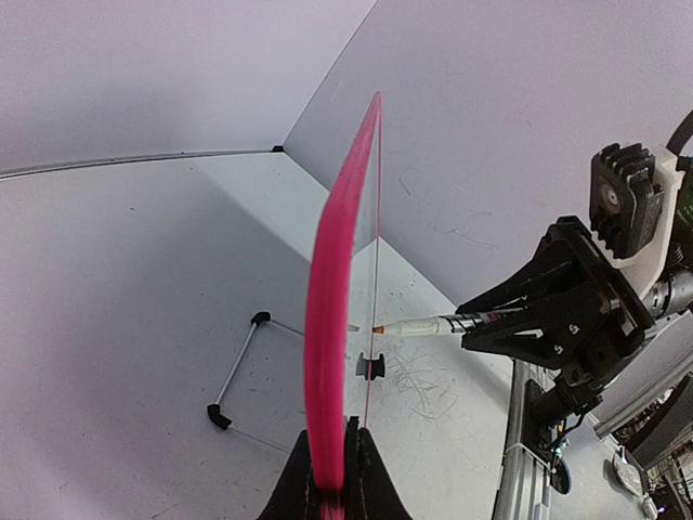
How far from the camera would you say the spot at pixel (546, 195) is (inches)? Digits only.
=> 25.2
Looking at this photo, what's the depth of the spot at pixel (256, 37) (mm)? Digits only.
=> 547
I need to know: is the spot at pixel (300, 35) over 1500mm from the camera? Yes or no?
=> No.
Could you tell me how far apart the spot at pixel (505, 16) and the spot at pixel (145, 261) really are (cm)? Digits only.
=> 76.3
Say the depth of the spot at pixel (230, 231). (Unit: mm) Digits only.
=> 507
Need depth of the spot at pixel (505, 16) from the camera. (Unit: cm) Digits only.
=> 58.3
